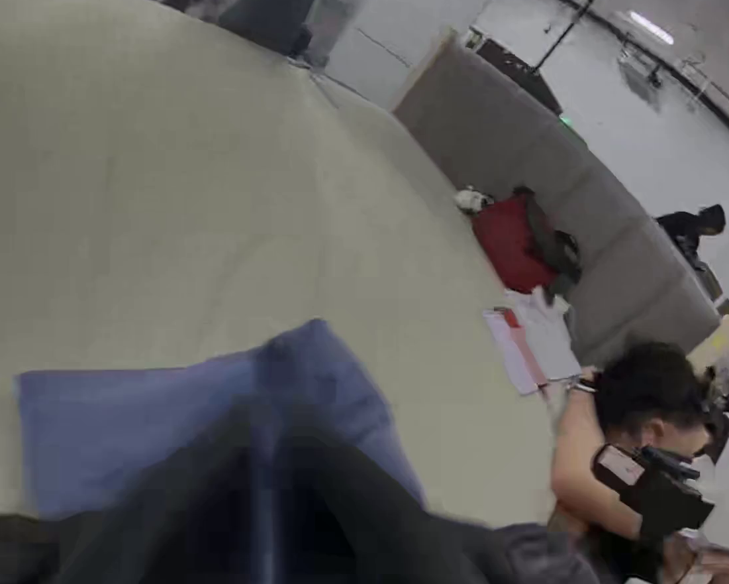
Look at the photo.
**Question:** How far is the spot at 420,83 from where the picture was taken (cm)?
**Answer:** Roughly 112.7cm from the viewpoint.

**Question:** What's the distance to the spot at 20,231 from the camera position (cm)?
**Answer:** It's about 17.1cm away.

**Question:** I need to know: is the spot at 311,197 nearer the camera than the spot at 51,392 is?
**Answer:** No.

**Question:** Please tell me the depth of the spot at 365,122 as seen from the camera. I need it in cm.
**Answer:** Close to 89.1cm.

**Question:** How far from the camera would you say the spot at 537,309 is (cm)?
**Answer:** Somewhere near 80.9cm.

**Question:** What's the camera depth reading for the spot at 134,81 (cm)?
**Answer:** 35.2cm.

